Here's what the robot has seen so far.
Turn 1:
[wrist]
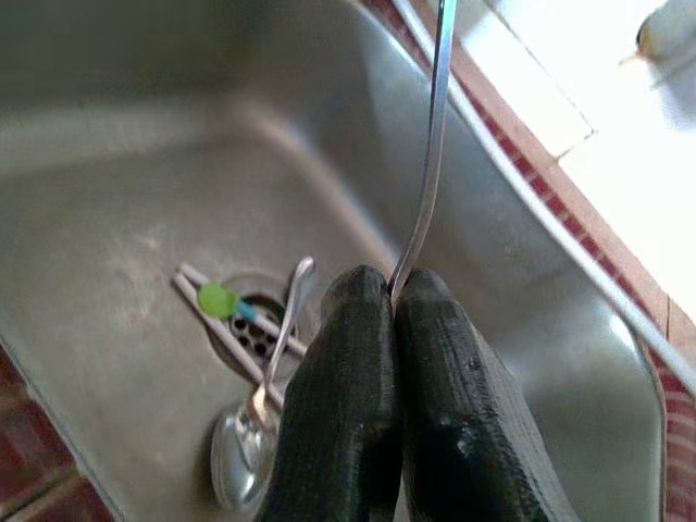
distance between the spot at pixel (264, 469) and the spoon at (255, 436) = 0.019 meters
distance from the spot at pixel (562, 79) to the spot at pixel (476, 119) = 0.098 meters
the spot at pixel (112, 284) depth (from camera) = 0.267 meters
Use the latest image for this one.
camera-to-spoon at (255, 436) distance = 0.263 meters
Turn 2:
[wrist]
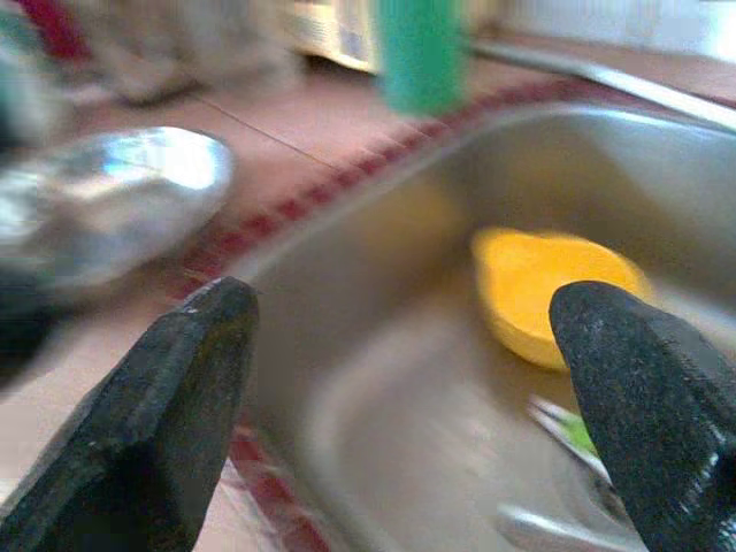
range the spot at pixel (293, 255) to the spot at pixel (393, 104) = 0.146 meters
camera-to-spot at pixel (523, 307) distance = 0.337 meters
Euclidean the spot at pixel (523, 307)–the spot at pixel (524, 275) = 0.030 meters
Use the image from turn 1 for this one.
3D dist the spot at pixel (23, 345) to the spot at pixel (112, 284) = 0.056 meters
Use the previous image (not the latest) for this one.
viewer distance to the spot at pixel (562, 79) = 0.359 meters
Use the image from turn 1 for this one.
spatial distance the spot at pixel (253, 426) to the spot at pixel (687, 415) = 0.266 meters
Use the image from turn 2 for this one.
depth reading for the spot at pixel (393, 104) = 0.337 meters
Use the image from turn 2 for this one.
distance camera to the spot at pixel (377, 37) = 0.316 meters
